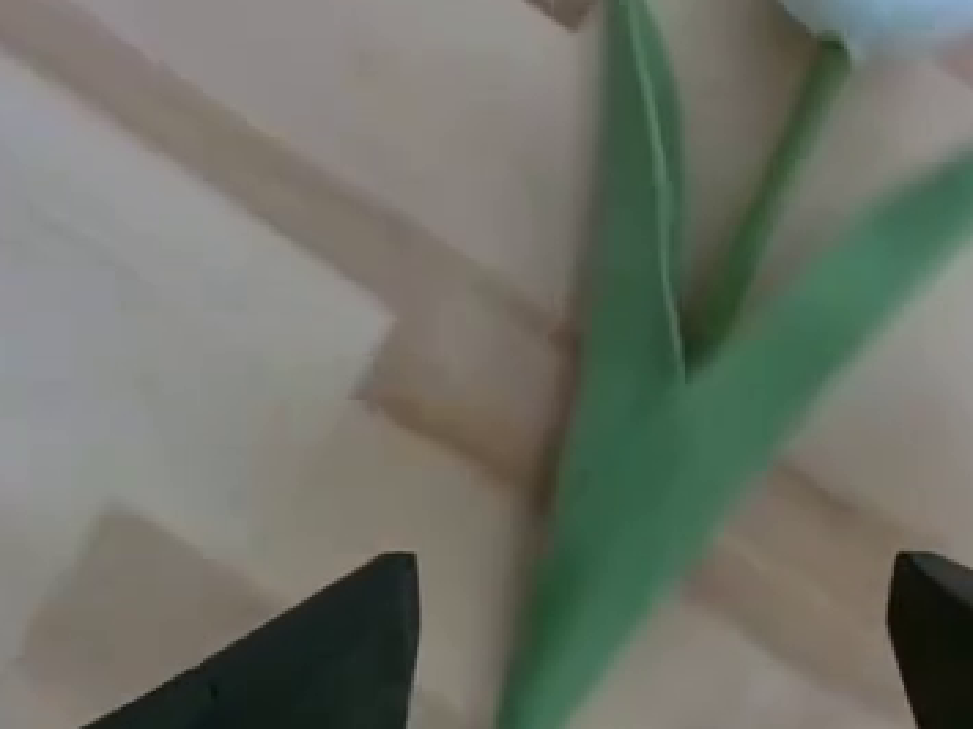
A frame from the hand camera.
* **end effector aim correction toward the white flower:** Right by 0.9 in, then up by 2.6 in
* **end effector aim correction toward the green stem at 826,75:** Right by 0.8 in, then up by 2.4 in
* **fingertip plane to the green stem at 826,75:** 1.3 in
